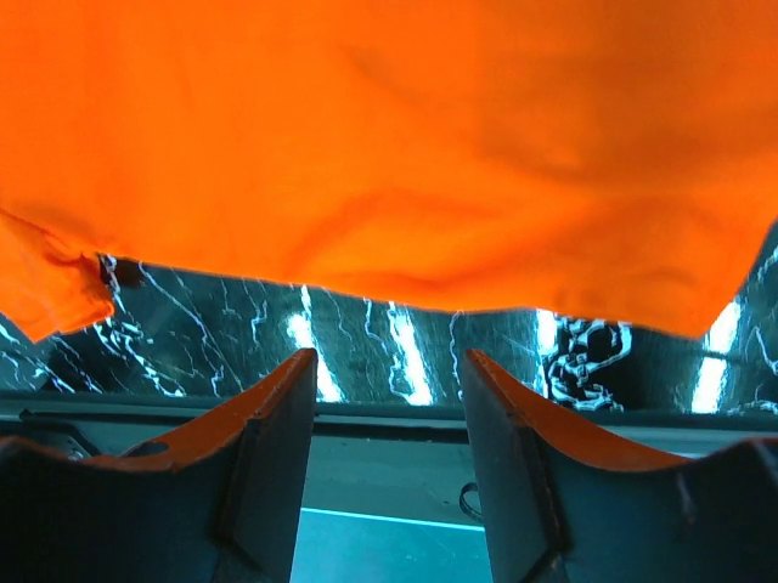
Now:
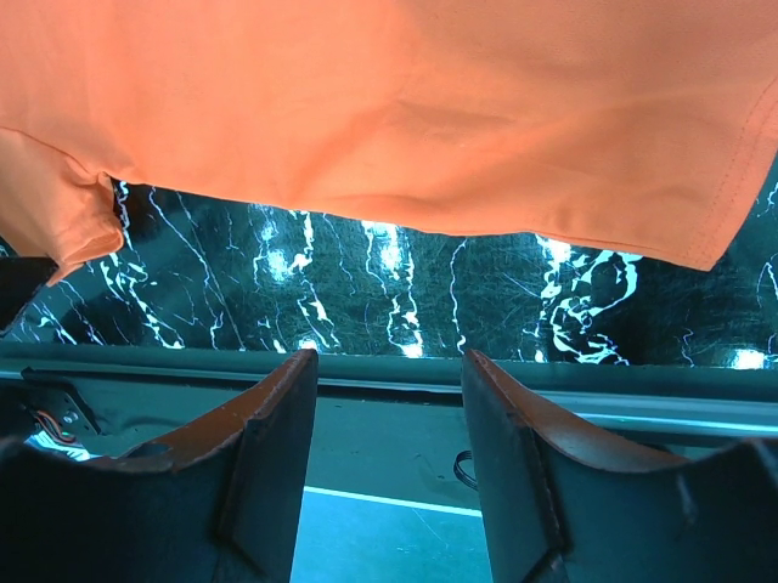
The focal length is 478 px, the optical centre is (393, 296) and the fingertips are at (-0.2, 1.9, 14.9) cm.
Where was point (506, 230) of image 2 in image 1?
[502, 306]
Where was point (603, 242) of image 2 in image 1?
[597, 315]
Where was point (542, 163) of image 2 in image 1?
[537, 248]
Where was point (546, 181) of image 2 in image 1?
[541, 264]
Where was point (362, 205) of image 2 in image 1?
[359, 282]
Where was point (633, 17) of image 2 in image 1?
[626, 127]
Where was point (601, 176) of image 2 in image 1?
[594, 261]
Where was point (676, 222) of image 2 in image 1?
[667, 299]
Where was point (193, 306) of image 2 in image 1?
[192, 360]
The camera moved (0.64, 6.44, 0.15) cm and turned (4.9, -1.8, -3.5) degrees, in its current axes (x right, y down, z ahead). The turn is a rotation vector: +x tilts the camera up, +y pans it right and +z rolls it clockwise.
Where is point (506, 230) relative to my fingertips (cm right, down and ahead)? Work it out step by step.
Same point in image 1: (502, 306)
Lens distortion: small
Without the rotation = (502, 306) rotated by (-4.9, 1.8, 3.5) degrees = (517, 354)
Shift in y = 354 - 230 = 124 px
Pixels from centre = 354 - 296 = 58 px
Depth = (focal length × move down - pixels from centre × move ahead) / shift = (478 × 6.44 - 58 × 0.15) / 124 = (3078.32 - 8.7) / 124 = 3069.62 / 124 = 24.8 cm
Right of the camera = (x - centre x) × depth / focal length = (506 - 393) × 24.8 / 478 = 5.9 cm
Down from the camera = (y - centre y) × depth / focal length = (230 - 296) × 24.8 / 478 = -3.4 cm
From the fingertips = (right, down, depth) - fingertips = (5.9, -3.4, 24.8) - (-0.2, 1.9, 14.9) = (6.1, -5.3, 9.9) cm
Between the fingers? no
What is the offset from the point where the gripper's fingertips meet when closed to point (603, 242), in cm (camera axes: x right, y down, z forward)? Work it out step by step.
Same point in image 1: (597, 315)
Lens distortion: small
Without the rotation = (597, 315) rotated by (-4.9, 1.8, 3.5) degrees = (614, 370)
Shift in y = 370 - 242 = 128 px
Pixels from centre = 370 - 296 = 74 px
Depth = (focal length × move down - pixels from centre × move ahead) / shift = (478 × 6.44 - 74 × 0.15) / 128 = (3078.32 - 11.1) / 128 = 3067.22 / 128 = 24.0 cm
Right of the camera = (x - centre x) × depth / focal length = (603 - 393) × 24.0 / 478 = 10.5 cm
Down from the camera = (y - centre y) × depth / focal length = (242 - 296) × 24.0 / 478 = -2.7 cm
From the fingertips = (right, down, depth) - fingertips = (10.5, -2.7, 24.0) - (-0.2, 1.9, 14.9) = (10.7, -4.6, 9.1) cm
Between the fingers? no
